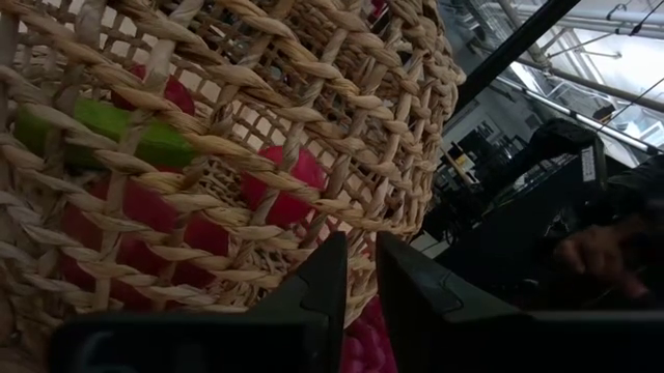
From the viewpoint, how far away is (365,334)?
30.3cm

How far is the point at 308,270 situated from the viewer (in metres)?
0.074

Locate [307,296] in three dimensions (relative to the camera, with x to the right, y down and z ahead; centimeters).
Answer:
(-0.5, 2.0, 6.3)

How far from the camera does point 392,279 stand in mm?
85

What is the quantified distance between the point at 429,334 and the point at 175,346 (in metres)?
0.048

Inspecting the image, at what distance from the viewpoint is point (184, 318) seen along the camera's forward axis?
3.3 cm

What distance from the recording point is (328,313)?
0.058 m

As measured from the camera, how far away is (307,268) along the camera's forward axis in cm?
7.6

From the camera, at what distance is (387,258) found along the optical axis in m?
0.088

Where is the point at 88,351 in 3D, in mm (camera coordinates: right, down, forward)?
(-25, 16, 33)

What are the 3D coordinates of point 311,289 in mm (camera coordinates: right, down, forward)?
(-5, 20, 66)

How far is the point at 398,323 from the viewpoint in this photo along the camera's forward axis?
0.081 metres

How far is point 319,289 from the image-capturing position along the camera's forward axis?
0.217ft
